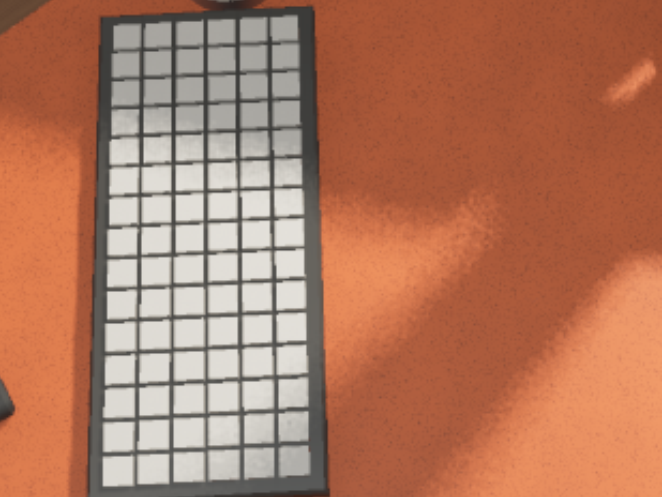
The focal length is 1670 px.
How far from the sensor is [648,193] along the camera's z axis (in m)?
0.970

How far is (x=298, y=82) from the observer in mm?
993

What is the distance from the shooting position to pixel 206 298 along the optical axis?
3.115ft

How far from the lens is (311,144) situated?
3.217 ft

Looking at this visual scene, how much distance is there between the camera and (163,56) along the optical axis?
1.005 metres

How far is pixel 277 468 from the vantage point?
2.989ft

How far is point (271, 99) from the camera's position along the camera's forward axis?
99.3 centimetres

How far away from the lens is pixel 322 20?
1026 mm

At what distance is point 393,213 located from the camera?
97.6cm
